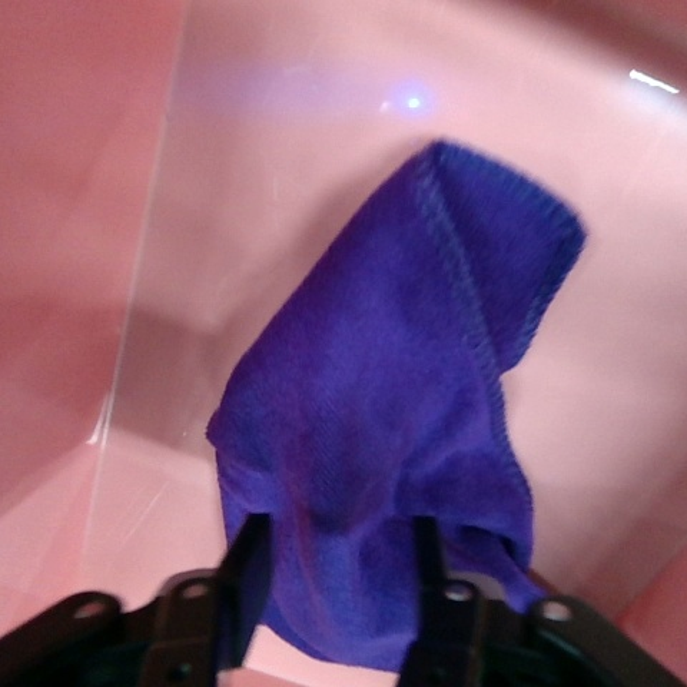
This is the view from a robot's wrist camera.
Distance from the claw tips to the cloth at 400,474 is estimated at 2.9 cm.
